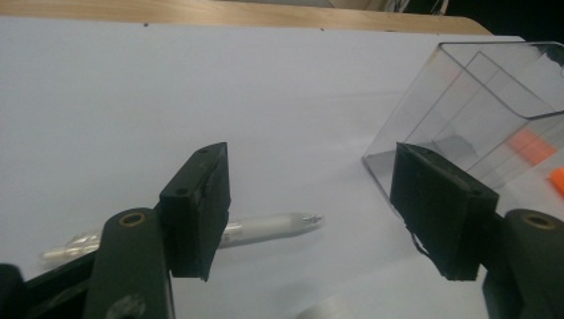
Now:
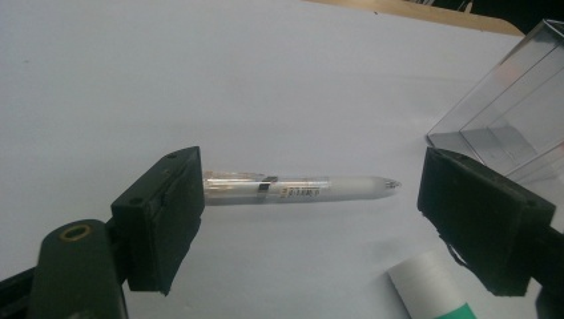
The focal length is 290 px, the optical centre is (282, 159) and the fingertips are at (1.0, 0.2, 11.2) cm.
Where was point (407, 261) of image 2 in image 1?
[312, 307]
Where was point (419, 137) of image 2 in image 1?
[355, 160]
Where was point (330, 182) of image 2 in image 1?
[241, 226]
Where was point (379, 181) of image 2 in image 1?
[296, 218]
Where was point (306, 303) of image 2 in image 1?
out of view
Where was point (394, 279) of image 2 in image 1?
out of view
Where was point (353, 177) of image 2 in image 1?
[270, 216]
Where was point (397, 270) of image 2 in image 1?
[302, 317]
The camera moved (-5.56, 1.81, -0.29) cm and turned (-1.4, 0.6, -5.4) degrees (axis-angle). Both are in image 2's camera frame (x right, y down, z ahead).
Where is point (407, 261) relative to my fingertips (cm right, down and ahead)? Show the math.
Same point in image 1: (312, 307)
Lens distortion: small
Corrected for the turn = (312, 307) rotated by (1.4, -0.6, 5.4) degrees = (295, 300)
Disparity in x = 295 − 407 = -112 px
Pixels from centre = 295 − 282 = 13 px
Depth = (focal length × move right − pixels from centre × move ahead) ÷ disparity = (290 × (-5.56) − 13 × (-0.29)) ÷ (-112) = (-1612.4 − (-3.77)) ÷ (-112) = -1608.63 ÷ (-112) = 14.4 cm
Right of the camera = (x − centre x) × depth ÷ focal length = (407 − 282) × 14.4 ÷ 290 = 6.2 cm
Down from the camera = (y − centre y) × depth ÷ focal length = (261 − 159) × 14.4 ÷ 290 = 5.1 cm
From the fingertips = (right, down, depth) − fingertips = (6.2, 5.1, 14.4) − (1.0, 0.2, 11.2) = (5.2, 4.9, 3.2) cm
Would the fingertips close on that exact spot? no
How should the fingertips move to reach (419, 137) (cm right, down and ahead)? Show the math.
Same point in image 1: (355, 160)
Lens distortion: small
Corrected for the turn = (355, 160) rotated by (1.4, -0.6, 5.4) degrees = (352, 160)
Disparity in x = 352 − 419 = -67 px
Pixels from centre = 352 − 282 = 70 px
Depth = (focal length × move right − pixels from centre × move ahead) ÷ disparity = (290 × (-5.56) − 70 × (-0.29)) ÷ (-67) = (-1612.4 − (-20.3)) ÷ (-67) = -1592.1 ÷ (-67) = 23.8 cm
Right of the camera = (x − centre x) × depth ÷ focal length = (419 − 282) × 23.8 ÷ 290 = 11.2 cm
Down from the camera = (y − centre y) × depth ÷ focal length = (137 − 159) × 23.8 ÷ 290 = -1.8 cm
From the fingertips = (right, down, depth) − fingertips = (11.2, -1.8, 23.8) − (1.0, 0.2, 11.2) = (10.2, -2.0, 12.6) cm
Would the fingertips close on that exact spot? no
